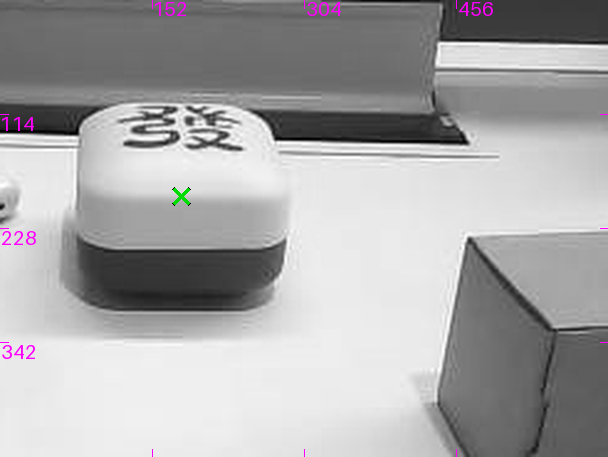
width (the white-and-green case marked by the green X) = 8 cm
